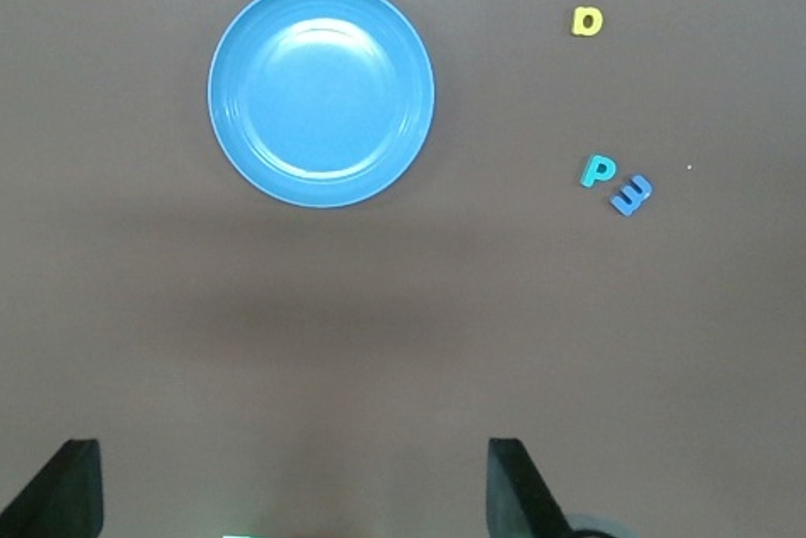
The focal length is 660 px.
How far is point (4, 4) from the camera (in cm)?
57.1
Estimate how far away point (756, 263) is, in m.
0.63
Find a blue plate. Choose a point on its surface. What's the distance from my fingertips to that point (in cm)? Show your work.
Where the fingertips would meet: at (297, 453), depth ≈ 16.4 cm
Blue plate: at (320, 75), depth ≈ 58.3 cm
Ahead = object depth - fingertip depth = 58.3 - 16.4 = 41.9 cm
Right of the fingertips ≈ -0.6 cm
Down from the fingertips ≈ -17.8 cm
Straight-line distance = √(ahead² + right² + down²) = √(41.9² + (-0.6)² + (-17.8)²) = 45.5 cm
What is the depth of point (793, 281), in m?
0.63
